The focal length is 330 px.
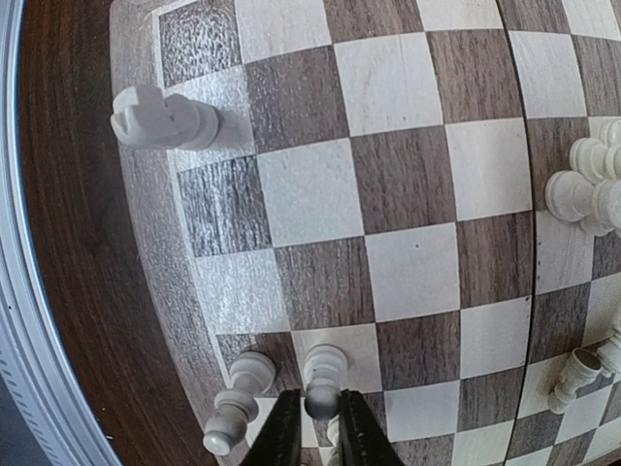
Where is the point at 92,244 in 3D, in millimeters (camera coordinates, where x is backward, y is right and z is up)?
(-145, -116, -7)

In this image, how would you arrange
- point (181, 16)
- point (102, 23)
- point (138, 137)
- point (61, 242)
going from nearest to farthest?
point (138, 137) < point (181, 16) < point (102, 23) < point (61, 242)

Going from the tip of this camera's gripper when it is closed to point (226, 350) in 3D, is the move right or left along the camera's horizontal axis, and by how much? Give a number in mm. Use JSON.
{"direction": "left", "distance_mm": 36}

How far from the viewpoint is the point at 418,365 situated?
0.357 feet

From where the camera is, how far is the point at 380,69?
91 mm

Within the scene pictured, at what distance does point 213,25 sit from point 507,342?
0.154 m

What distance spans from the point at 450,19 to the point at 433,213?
6.4cm

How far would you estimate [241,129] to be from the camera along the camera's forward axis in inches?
3.94

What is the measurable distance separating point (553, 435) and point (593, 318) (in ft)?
0.216

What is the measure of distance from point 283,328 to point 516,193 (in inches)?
3.60

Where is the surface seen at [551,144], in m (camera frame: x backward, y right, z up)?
(-0.088, 0.079, 0.029)

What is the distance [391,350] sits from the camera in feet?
0.357

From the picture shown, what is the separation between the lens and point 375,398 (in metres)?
0.114

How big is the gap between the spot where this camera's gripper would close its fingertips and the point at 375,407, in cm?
3.5

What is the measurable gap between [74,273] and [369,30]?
18.6 centimetres

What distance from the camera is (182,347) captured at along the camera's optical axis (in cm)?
12.0

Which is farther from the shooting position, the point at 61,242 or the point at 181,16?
the point at 61,242

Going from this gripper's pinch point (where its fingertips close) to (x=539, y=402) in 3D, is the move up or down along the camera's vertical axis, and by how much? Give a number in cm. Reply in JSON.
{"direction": "down", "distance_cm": 2.0}

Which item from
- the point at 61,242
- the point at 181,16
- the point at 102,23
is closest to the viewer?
the point at 181,16

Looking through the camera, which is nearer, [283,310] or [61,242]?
[283,310]

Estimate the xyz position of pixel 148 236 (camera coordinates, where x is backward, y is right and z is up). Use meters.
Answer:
(-0.112, -0.062, -0.002)

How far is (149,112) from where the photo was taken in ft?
0.228

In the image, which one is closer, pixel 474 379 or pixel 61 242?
pixel 474 379

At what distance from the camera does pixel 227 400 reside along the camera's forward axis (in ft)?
0.298

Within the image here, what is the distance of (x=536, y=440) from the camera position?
11.1 cm

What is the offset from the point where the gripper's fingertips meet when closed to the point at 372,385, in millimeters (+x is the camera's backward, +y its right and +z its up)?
(-21, 20, -4)
